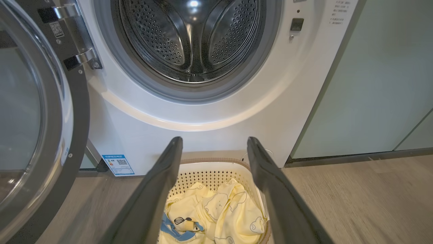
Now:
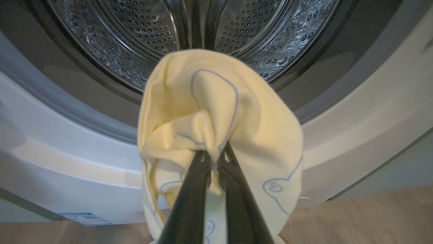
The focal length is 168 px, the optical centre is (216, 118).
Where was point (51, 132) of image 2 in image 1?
[122, 84]
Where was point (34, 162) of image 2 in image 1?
[109, 101]
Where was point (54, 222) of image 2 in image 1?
[89, 176]
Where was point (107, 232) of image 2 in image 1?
[130, 181]
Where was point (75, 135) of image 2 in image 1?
[133, 86]
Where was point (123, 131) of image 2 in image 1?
[156, 85]
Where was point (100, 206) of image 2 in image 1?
[132, 147]
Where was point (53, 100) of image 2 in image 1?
[130, 65]
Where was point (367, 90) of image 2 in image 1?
[272, 62]
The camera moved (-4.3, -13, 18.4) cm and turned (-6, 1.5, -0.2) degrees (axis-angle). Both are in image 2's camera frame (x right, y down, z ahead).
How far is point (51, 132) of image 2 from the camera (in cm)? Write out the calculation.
In image 1: (122, 84)
Lens distortion: too large to triangulate
Estimated depth ≈ 16.9 cm
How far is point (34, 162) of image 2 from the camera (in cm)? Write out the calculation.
In image 1: (109, 101)
Lens distortion: too large to triangulate
Estimated depth ≈ 18.1 cm
